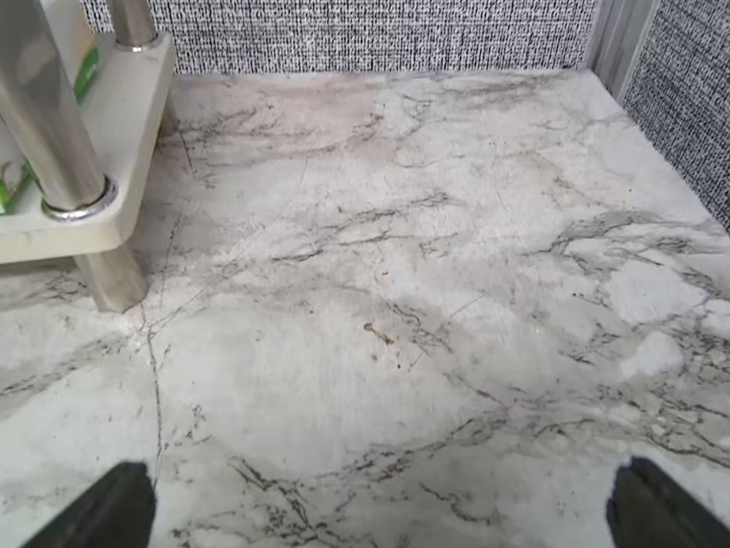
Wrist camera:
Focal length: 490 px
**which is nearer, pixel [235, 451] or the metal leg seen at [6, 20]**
the metal leg seen at [6, 20]

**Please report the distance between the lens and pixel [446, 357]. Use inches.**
9.8 inches

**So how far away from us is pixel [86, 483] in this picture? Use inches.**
8.3 inches

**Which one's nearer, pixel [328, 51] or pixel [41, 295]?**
pixel [41, 295]

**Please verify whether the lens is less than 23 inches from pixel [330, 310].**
yes

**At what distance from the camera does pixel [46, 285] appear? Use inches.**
10.9 inches

